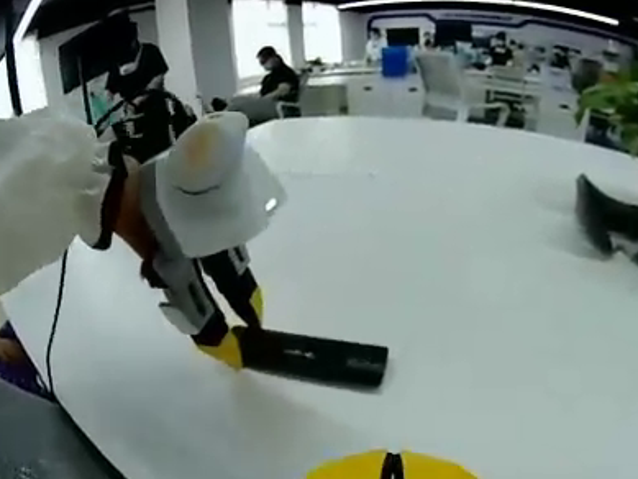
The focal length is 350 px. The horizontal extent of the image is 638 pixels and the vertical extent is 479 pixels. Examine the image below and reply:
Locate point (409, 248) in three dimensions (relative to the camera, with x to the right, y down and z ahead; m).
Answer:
(0.108, 0.010, 0.406)

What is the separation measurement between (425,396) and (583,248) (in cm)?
31.1

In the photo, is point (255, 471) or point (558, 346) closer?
point (255, 471)

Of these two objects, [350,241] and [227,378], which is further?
[350,241]

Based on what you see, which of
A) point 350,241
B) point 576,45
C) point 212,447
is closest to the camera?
point 212,447

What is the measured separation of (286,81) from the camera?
8.970 ft

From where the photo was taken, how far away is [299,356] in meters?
0.266

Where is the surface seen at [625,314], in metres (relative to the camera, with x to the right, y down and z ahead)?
(0.311, 0.069, 0.246)

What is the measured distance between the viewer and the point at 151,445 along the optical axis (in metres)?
0.223

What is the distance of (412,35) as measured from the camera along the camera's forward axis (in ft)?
14.253

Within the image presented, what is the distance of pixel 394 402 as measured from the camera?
0.231 m

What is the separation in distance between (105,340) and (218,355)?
196 millimetres

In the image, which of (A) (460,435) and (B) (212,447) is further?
(B) (212,447)

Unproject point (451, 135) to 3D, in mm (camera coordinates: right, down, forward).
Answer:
(348, -294, 867)

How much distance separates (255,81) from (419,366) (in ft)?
15.768

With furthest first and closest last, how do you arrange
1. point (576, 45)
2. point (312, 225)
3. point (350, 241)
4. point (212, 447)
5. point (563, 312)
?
1. point (576, 45)
2. point (312, 225)
3. point (350, 241)
4. point (563, 312)
5. point (212, 447)

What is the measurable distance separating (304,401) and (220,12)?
4.544m

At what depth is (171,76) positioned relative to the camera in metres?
3.397

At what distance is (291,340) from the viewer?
0.915 ft

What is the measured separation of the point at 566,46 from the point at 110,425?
17.950 ft

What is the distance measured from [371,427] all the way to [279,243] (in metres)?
0.288

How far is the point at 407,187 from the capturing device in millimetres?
569

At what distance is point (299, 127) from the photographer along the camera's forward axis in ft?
3.723
